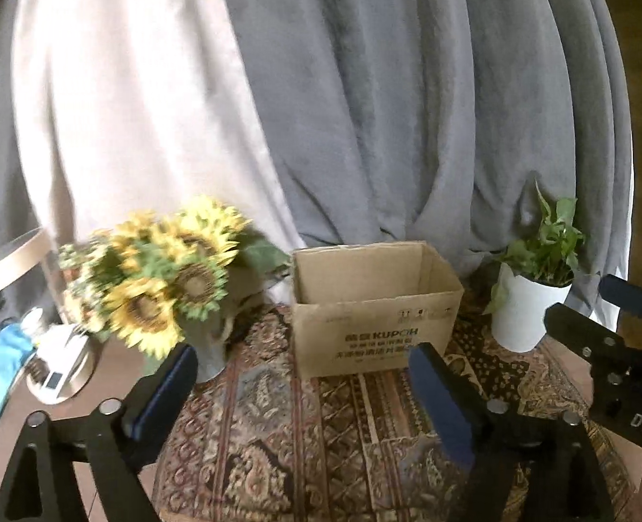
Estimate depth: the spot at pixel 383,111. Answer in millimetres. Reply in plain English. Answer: About 376 mm.
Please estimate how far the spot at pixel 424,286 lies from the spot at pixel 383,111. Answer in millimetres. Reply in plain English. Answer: Just about 303 mm.
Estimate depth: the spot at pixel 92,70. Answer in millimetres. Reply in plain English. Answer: The camera is 287 mm from the spot at pixel 92,70.
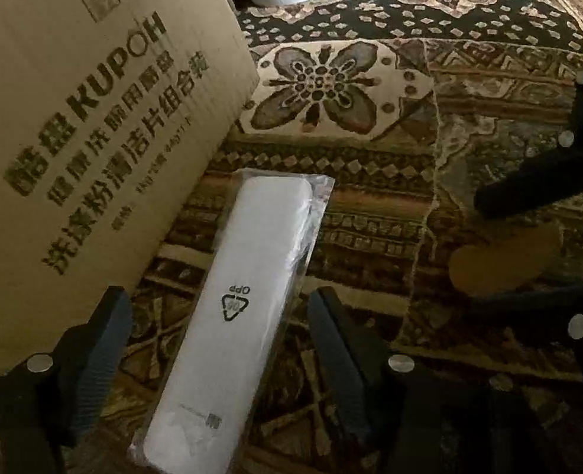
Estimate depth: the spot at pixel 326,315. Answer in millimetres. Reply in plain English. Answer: About 105 mm.
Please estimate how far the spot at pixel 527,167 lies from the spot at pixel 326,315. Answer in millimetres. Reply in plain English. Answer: Just about 90 mm.
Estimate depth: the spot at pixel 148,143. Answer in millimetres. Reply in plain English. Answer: The camera is 155 mm from the spot at pixel 148,143.
